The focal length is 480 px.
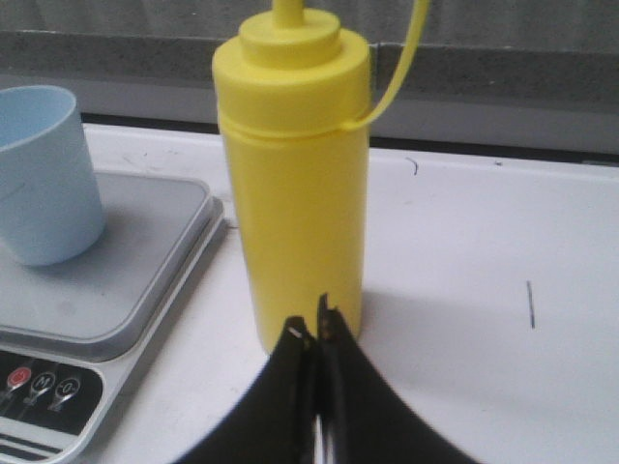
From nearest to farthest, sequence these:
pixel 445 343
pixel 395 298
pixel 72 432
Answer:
pixel 72 432 < pixel 445 343 < pixel 395 298

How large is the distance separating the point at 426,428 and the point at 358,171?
12.0 cm

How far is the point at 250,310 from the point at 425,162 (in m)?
0.211

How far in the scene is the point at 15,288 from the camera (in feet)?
0.888

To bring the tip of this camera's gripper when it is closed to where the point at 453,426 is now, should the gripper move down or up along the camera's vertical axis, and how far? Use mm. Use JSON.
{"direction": "down", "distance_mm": 68}

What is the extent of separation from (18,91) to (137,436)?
0.202 m

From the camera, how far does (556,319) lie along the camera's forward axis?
0.278 metres

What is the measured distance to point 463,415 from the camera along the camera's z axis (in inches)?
9.29

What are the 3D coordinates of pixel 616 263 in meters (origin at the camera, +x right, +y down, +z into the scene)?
(0.200, 0.027, 0.310)

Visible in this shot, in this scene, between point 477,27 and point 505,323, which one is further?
point 477,27

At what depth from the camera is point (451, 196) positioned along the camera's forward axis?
1.229ft

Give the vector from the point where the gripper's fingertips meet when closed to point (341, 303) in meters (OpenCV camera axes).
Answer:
(0.013, 0.006, 0.105)

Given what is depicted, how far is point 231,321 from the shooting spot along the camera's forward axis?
0.288 metres

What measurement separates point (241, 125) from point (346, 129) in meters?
0.035

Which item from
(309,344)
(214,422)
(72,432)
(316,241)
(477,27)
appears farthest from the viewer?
(477,27)

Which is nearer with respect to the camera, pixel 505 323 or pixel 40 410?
pixel 40 410

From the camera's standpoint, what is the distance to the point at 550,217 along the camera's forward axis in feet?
1.147

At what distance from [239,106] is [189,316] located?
6.89 inches

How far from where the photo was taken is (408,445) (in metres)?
0.064

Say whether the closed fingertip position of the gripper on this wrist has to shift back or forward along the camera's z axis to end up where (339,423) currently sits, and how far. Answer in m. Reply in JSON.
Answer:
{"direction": "back", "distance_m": 0.047}

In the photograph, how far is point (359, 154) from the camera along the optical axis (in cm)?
17.4

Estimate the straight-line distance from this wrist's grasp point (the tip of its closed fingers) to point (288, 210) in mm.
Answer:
71

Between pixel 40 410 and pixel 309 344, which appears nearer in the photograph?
pixel 309 344

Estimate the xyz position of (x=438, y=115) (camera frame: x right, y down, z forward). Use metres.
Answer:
(0.113, -0.090, 0.409)

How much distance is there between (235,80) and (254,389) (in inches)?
4.19

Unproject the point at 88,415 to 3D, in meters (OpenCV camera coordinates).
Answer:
(-0.102, 0.091, 0.224)

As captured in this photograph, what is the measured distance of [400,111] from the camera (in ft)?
1.361
